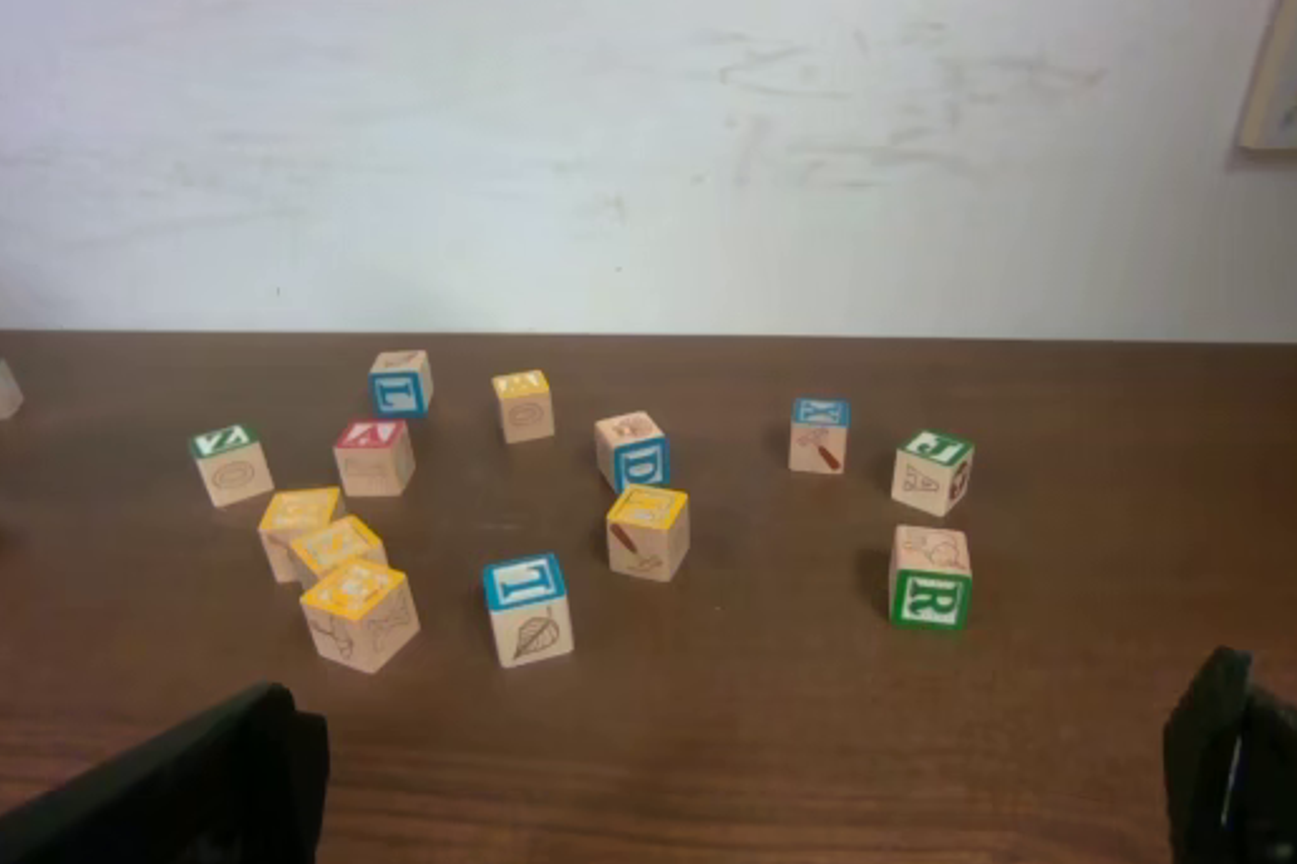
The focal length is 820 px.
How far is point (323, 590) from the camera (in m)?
0.33
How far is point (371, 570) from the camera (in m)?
0.34
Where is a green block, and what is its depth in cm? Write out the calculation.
Position in the image: (930, 593)
Edge pixels: (894, 597), (967, 604)
Span in pixels = √((967 − 894)² + (604 − 597)²) = 73 px
True span ≈ 3.0 cm
Distance from the camera = focal length × true span / span in pixels = 820 × 3.0 / 73 = 33.7 cm
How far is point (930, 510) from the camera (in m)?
0.42
